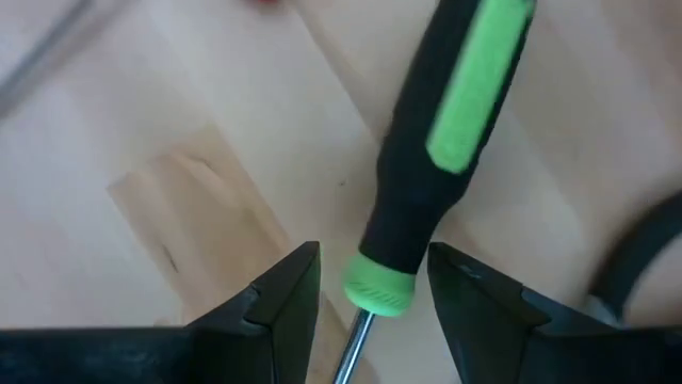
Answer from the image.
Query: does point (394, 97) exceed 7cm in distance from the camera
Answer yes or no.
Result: Yes.
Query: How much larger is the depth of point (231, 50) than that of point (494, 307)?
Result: 5.0cm.
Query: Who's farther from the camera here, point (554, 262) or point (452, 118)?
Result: Point (554, 262).
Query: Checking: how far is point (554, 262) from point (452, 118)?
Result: 7.1cm.
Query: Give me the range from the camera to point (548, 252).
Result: 12.5cm.
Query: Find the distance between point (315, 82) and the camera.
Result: 11.9cm.
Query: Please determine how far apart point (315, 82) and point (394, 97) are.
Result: 2.8cm.
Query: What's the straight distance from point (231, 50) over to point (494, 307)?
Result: 11.1cm.
